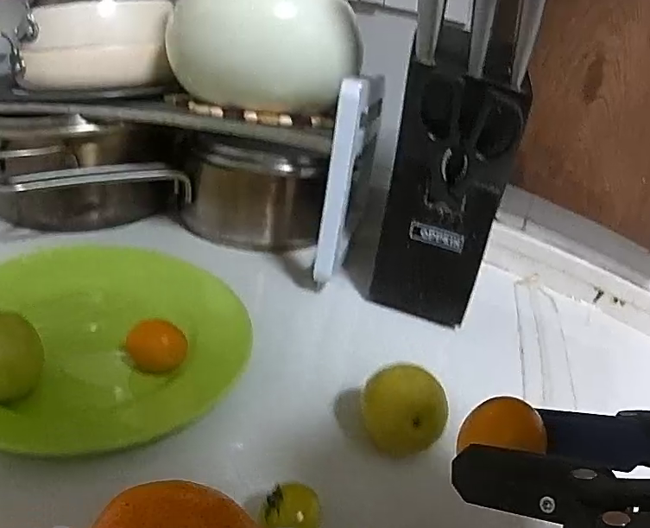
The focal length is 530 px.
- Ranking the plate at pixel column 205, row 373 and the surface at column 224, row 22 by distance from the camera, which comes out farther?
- The surface at column 224, row 22.
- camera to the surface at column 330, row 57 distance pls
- 37.7 centimetres.
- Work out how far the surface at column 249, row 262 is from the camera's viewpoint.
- 46.1 centimetres.
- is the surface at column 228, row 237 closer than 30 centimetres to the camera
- No.
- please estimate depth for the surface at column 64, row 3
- 40.2 centimetres.
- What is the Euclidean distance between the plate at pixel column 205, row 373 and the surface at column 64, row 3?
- 36.1 centimetres.
